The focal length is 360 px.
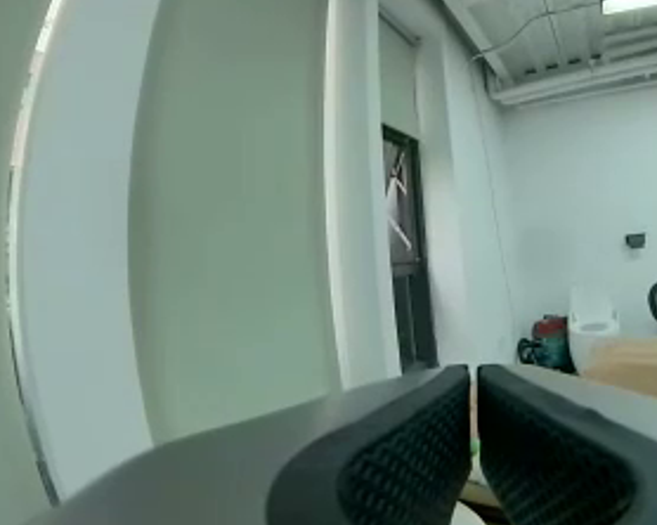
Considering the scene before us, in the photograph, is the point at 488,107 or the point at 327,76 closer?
the point at 327,76

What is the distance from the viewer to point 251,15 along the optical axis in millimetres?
1088

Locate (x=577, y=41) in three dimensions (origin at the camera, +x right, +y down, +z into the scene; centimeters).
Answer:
(198.8, -186.6, 209.8)

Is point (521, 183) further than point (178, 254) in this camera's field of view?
Yes

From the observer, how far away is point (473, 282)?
2022 mm

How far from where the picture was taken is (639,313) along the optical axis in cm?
226.6

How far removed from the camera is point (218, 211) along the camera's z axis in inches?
41.75

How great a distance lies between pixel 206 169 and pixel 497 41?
247.8 cm

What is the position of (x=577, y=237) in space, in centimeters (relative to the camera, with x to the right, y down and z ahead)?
(212.1, -15.2, 256.7)

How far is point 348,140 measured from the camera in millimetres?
1349

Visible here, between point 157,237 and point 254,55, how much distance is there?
662 mm

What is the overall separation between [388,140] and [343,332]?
1.159 metres

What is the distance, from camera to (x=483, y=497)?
75.7cm

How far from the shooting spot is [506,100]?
2610mm

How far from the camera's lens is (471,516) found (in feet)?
2.320

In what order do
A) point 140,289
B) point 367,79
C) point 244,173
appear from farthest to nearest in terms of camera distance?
point 367,79 > point 244,173 > point 140,289

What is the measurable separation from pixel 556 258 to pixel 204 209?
113.03 inches

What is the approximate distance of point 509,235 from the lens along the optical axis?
2668 mm

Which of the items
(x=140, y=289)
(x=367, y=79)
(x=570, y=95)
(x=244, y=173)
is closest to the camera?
(x=140, y=289)

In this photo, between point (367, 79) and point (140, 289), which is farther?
point (367, 79)

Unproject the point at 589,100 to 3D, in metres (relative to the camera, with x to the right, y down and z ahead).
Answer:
(2.260, -1.433, 2.354)

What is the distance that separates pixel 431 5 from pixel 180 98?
1.691 meters

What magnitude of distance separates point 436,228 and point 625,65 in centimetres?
210.2
